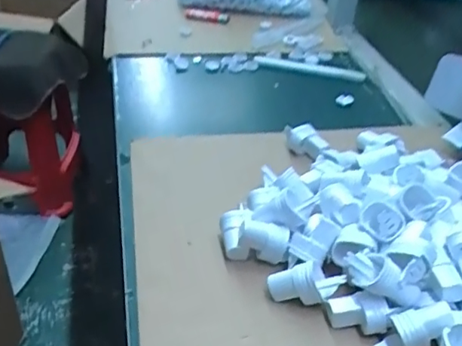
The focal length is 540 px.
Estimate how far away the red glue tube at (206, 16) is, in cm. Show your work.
Edge pixels: (183, 13), (230, 18)
Physical span ≈ 8.7 cm
Span in pixels = √((230 − 183)² + (18 − 13)²) = 47 px
Distance from the camera = focal length × physical span ÷ span in pixels = 540 × 8.7 ÷ 47 = 100.0 cm
